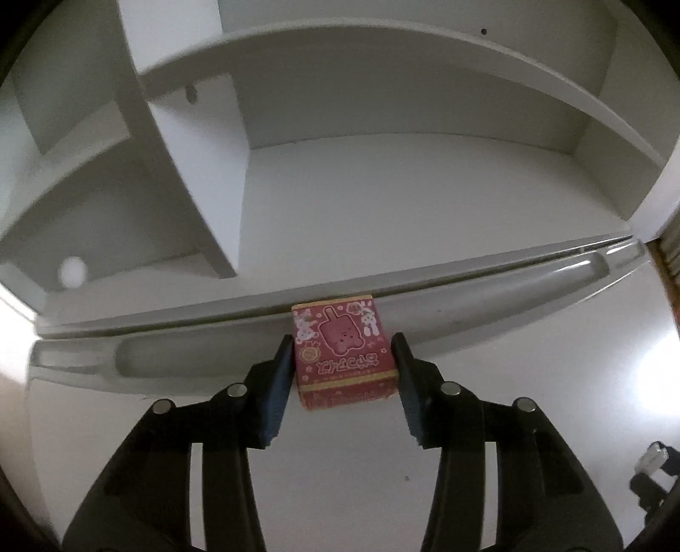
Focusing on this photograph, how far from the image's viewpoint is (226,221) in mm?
140

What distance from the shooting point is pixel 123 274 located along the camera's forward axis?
149mm

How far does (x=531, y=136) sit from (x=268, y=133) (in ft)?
1.05

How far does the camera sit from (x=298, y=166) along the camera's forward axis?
0.671 ft

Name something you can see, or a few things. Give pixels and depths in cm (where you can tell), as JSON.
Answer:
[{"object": "small white ball", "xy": [72, 270]}, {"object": "white desk", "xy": [340, 467], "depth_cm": 9.9}, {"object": "small red carton", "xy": [343, 353], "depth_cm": 10.8}]

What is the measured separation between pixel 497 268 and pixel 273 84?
22.3 centimetres

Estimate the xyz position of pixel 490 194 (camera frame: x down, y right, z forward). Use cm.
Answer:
(-6.9, 12.7, 19.0)

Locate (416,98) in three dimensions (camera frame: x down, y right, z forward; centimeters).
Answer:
(-16.8, 7.1, 20.0)

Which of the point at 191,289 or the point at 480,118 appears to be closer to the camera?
the point at 191,289

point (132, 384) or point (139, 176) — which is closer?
point (139, 176)

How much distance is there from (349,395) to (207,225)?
0.10m

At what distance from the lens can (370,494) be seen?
0.297 feet

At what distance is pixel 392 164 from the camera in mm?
205

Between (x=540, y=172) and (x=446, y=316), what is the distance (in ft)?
0.77

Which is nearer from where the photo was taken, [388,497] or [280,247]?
[388,497]

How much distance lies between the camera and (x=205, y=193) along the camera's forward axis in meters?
0.11

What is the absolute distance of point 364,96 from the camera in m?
0.19

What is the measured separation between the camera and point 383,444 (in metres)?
0.10
